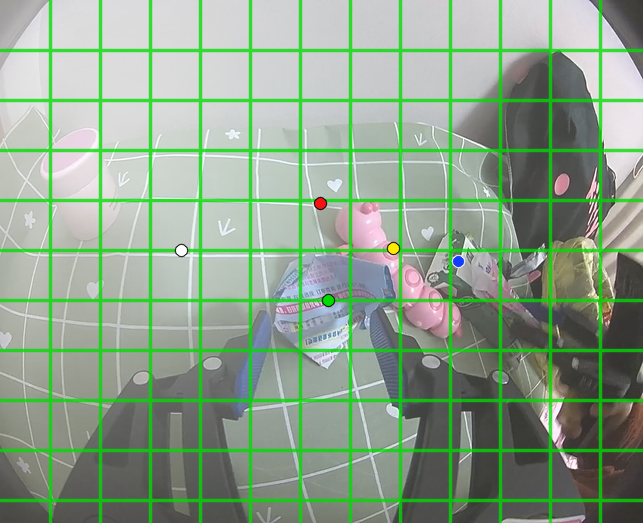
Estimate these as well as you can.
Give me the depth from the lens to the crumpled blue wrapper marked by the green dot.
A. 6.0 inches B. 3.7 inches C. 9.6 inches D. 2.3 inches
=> A. 6.0 inches
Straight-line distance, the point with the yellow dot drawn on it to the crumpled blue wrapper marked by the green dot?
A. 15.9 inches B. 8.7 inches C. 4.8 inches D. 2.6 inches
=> D. 2.6 inches
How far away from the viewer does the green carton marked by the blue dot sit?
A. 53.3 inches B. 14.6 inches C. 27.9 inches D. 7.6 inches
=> D. 7.6 inches
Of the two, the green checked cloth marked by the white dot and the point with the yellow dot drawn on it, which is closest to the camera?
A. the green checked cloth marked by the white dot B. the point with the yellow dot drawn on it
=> A. the green checked cloth marked by the white dot
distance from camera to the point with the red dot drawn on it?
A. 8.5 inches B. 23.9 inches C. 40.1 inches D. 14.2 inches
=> A. 8.5 inches
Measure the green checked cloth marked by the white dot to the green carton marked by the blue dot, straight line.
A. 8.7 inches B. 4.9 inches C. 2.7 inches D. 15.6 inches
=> A. 8.7 inches
